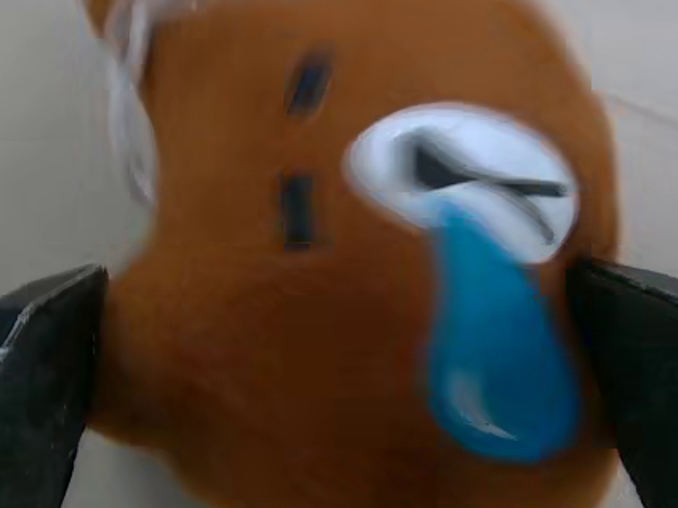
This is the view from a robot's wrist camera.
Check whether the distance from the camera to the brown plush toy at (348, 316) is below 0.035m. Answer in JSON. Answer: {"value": false}
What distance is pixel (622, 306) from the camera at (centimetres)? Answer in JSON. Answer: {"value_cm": 8.8}
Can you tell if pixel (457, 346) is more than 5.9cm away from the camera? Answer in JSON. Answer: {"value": true}
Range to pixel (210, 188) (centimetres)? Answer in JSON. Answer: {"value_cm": 9.2}
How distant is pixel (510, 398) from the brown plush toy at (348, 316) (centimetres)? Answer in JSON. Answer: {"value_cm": 2.3}
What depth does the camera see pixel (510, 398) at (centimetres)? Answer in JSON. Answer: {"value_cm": 8.5}
